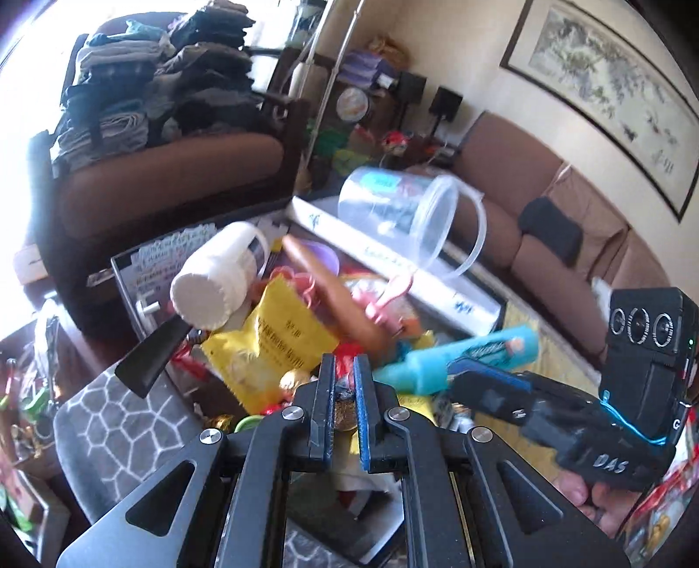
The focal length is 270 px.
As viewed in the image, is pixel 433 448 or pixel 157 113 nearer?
pixel 433 448

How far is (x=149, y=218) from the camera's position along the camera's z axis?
54.0 centimetres

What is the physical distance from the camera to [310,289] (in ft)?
0.646

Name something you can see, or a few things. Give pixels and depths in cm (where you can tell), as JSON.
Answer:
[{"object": "white bottle", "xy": [219, 275], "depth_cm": 14.4}, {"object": "teal tube", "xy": [472, 354]}, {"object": "yellow packet", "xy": [275, 337], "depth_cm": 15.1}, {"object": "small gold-wrapped sweet", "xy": [343, 411], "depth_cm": 12.3}, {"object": "brown sofa", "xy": [524, 197], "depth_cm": 121.0}, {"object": "grey patterned mat", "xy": [114, 424]}]

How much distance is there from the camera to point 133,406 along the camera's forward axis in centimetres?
18.5

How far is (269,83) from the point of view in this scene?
0.821m

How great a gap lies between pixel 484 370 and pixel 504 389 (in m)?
0.032

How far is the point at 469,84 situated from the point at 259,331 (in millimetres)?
2042

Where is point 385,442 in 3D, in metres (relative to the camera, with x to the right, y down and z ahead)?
(0.012, 0.043, 0.067)

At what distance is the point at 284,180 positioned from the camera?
0.890 metres

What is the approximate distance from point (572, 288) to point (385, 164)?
106.9 centimetres

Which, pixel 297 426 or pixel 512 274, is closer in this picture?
pixel 297 426

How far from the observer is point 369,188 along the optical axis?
0.903ft

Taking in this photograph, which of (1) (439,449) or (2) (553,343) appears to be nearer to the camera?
(1) (439,449)

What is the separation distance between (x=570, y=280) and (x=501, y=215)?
0.479 metres

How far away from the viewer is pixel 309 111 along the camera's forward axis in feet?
2.483

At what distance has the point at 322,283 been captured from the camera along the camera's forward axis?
0.698 feet

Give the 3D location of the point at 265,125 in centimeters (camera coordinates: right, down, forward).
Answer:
(-26.8, -56.5, 77.3)
